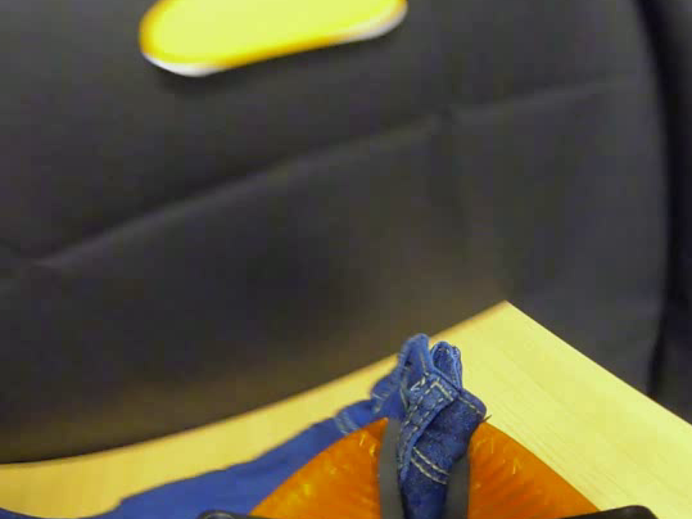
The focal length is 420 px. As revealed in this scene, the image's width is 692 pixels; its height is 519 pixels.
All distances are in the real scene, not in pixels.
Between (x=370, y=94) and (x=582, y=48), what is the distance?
19.3 cm

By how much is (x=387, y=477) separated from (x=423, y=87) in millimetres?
245

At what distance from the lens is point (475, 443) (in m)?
0.104

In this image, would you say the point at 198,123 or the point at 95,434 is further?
the point at 95,434

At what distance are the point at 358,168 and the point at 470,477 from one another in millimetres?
216

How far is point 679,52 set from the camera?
24.0cm

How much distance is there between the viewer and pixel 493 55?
0.792 ft

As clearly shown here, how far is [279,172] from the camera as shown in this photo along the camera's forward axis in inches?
9.67

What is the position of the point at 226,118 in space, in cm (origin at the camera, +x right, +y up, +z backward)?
(-7.2, 9.1, -22.0)

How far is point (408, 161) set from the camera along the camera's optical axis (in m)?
0.264

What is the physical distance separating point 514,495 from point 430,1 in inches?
11.33

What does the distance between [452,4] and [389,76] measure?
76 mm

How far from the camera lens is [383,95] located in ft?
0.782

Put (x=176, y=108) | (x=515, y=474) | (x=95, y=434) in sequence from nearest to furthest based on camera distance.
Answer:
1. (x=515, y=474)
2. (x=176, y=108)
3. (x=95, y=434)

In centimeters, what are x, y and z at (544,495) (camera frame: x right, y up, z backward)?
(4.2, -6.3, -7.2)

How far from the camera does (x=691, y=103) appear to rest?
26.3cm

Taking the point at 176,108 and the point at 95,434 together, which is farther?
the point at 95,434

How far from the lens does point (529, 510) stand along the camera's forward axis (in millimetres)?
67

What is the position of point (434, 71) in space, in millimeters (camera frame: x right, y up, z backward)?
(54, 140, -238)

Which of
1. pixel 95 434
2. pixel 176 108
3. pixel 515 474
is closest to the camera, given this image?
pixel 515 474

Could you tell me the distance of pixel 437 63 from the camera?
23.6 centimetres

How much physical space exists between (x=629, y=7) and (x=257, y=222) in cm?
38.9

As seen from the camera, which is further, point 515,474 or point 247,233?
point 247,233
